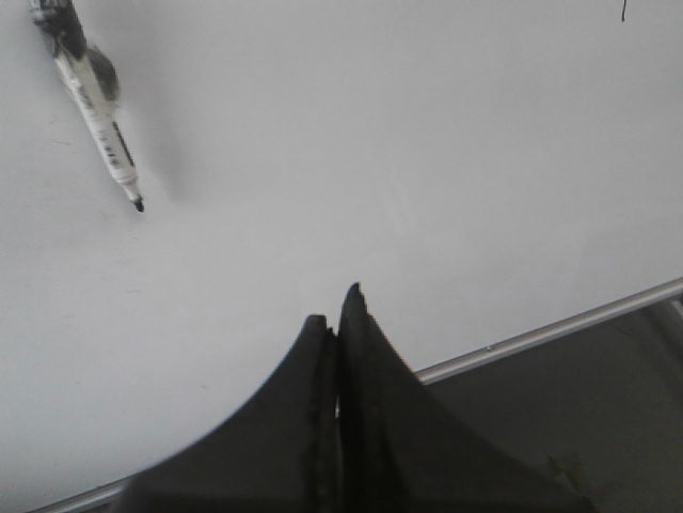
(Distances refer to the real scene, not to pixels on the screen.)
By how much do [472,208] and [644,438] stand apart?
93.5cm

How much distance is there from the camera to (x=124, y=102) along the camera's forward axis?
0.307 meters

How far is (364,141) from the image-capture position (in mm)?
361

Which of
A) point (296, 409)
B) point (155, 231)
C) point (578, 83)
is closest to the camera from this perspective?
point (296, 409)

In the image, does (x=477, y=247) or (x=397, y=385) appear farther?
(x=477, y=247)

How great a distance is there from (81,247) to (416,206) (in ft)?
0.762

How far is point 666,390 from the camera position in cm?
112.0

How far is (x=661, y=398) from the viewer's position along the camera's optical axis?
111.1cm

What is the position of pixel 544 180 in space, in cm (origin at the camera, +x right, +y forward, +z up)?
(16.2, 42.1, 4.2)

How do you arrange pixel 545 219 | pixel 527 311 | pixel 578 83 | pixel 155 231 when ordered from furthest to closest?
1. pixel 527 311
2. pixel 545 219
3. pixel 578 83
4. pixel 155 231

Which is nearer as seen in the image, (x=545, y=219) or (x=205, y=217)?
(x=205, y=217)

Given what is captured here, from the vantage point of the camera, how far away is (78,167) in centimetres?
31.6

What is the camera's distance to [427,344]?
45.7cm

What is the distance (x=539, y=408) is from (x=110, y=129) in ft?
3.484

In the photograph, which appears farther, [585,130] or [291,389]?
[585,130]

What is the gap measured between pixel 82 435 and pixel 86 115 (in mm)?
249

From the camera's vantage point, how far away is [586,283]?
48.0 cm

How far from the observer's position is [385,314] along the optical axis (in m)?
0.431

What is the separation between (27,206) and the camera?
316 mm

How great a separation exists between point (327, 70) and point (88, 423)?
0.311 meters

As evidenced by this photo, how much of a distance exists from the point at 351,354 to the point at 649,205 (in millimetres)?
454

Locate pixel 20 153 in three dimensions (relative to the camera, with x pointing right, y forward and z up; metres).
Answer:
(-0.185, 0.303, 0.046)

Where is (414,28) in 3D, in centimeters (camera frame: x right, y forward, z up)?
(4.6, 33.8, 13.1)
